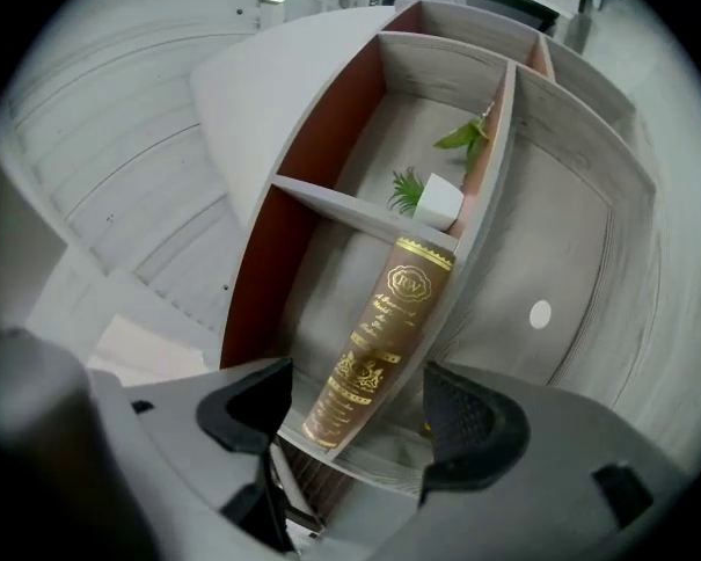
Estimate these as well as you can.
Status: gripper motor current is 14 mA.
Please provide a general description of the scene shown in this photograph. A two-fingered gripper is positioned over a pale shelving unit divided into compartments, seen through a wide-angle lens. The compartments hold a brown item with gold decoration and some green foliage, including a small plant in a white pot. Pale, wood-like surfaces are visible around the unit.
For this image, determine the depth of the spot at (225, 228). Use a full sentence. The camera is separated from the spot at (225, 228) by 1624 millimetres.
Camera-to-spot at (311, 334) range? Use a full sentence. From where the picture was taken, the spot at (311, 334) is about 317 millimetres away.
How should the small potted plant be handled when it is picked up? It should be gripped gently by its pot rather than by its leaves.
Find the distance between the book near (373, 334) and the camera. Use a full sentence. The range from the camera to the book near (373, 334) is 123 millimetres.
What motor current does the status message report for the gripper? The reported gripper motor current is 14 mA.
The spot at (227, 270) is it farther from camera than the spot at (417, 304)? Yes.
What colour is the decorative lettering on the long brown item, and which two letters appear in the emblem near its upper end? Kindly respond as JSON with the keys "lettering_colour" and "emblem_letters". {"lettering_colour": "gold", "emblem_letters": "RW"}
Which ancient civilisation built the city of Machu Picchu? Machu Picchu was built by the Inca civilisation.
